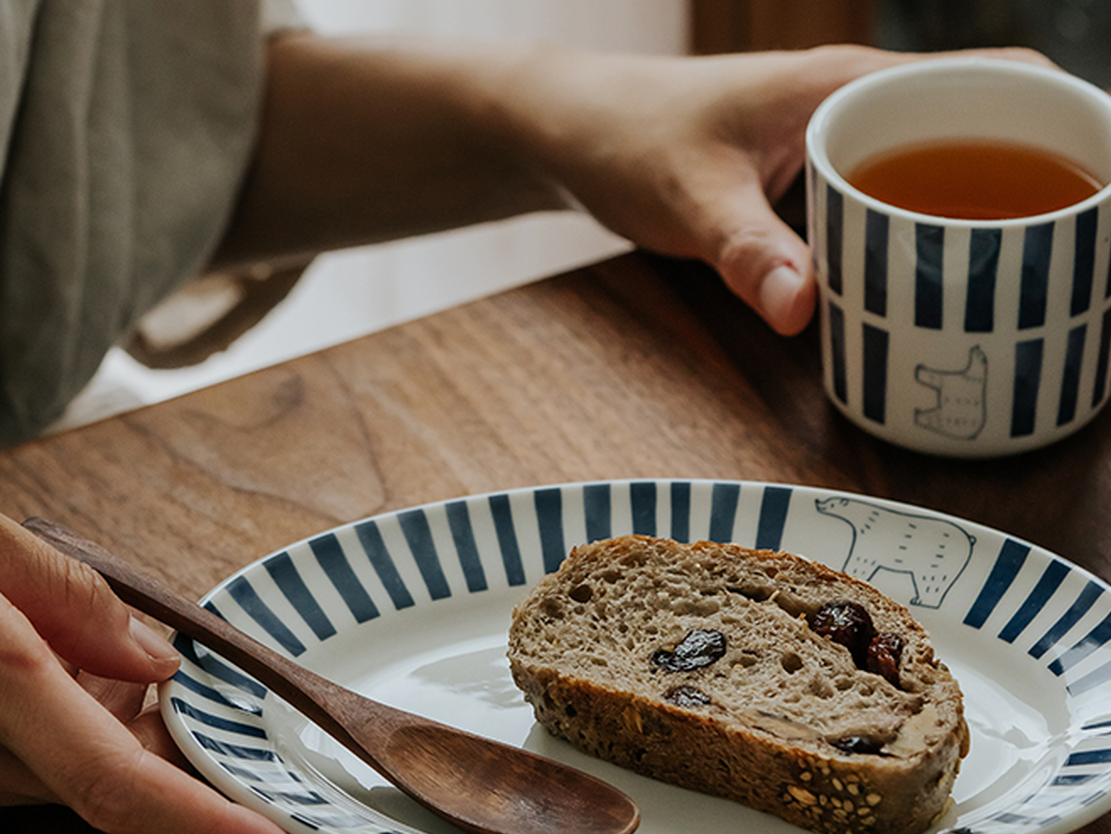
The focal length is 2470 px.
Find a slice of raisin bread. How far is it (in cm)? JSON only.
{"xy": [745, 682], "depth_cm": 56.9}
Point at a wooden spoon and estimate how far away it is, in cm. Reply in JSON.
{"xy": [394, 736], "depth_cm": 56.0}
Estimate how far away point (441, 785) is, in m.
0.550
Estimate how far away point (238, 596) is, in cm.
59.7
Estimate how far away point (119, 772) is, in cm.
53.4
